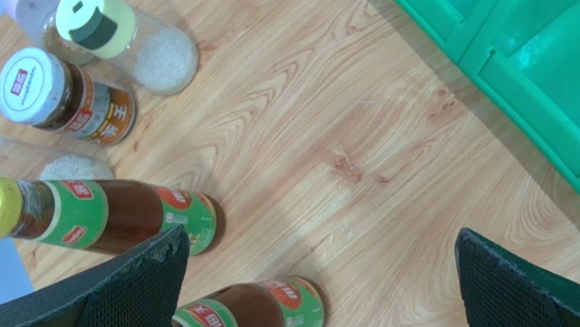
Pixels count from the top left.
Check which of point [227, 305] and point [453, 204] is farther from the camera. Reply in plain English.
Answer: Point [453, 204] is the farther one.
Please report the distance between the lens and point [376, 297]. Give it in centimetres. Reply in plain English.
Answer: About 32.8 centimeters from the camera.
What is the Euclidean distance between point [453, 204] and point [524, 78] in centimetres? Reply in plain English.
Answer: They're about 9.8 centimeters apart.
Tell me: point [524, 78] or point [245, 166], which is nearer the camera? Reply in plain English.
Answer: Point [524, 78] is the nearer one.
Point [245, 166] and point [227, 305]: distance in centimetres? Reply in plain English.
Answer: They're about 17.0 centimeters apart.
